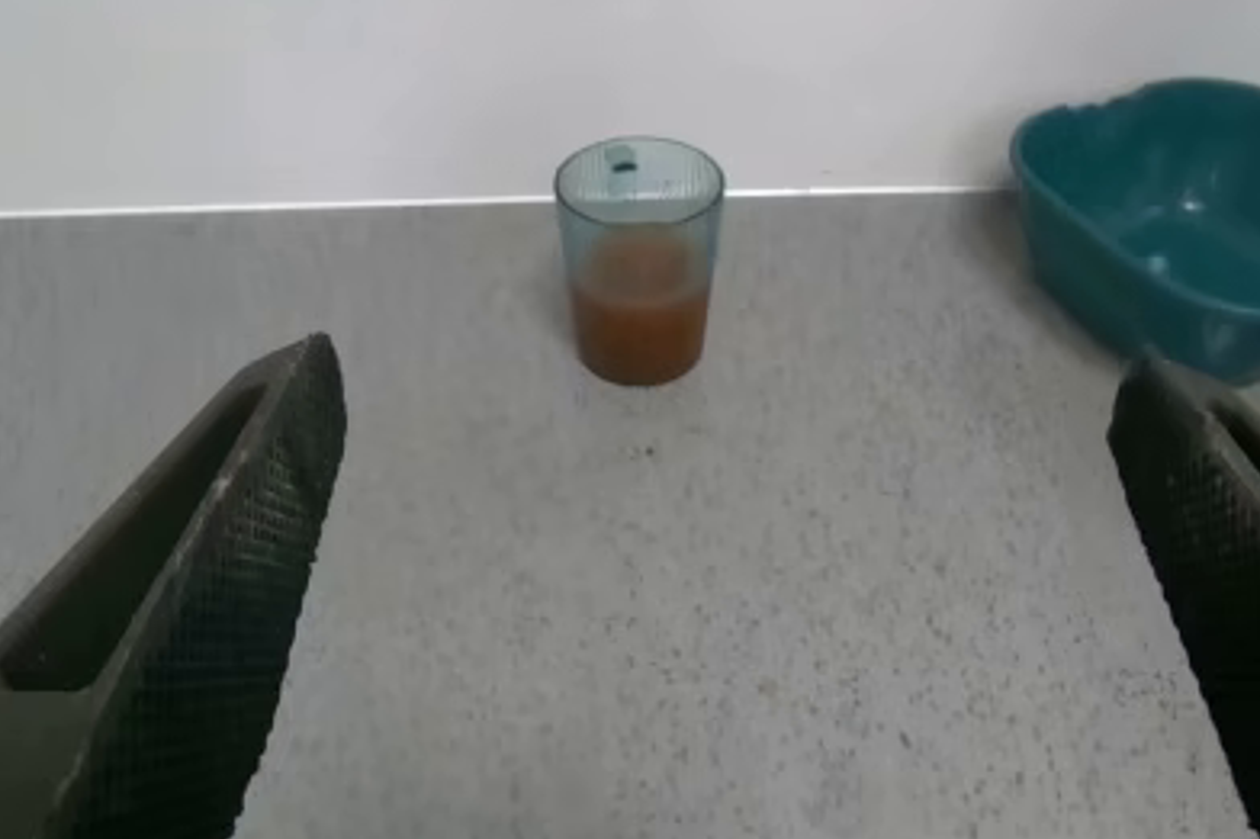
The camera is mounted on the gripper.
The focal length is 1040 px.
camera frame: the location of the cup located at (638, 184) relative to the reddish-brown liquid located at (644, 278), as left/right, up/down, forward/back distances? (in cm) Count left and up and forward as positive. (+0.3, +5.7, +5.0)
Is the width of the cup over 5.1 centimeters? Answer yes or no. Yes.
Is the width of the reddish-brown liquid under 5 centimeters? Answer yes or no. No.
